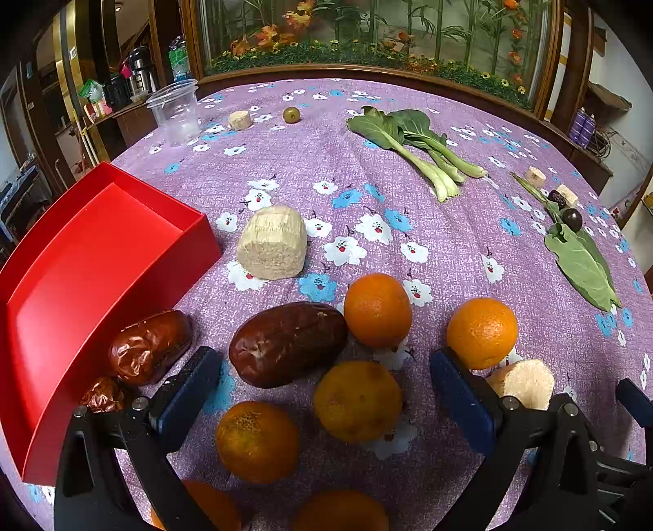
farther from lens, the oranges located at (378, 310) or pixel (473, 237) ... Pixel (473, 237).
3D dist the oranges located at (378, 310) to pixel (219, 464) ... 9.8 cm.
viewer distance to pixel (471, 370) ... 10.2 cm.
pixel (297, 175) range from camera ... 20.2 cm.
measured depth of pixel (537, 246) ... 15.7 cm.
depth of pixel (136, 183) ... 15.9 cm.
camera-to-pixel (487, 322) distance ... 8.8 cm.
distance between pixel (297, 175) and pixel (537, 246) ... 21.8 cm.
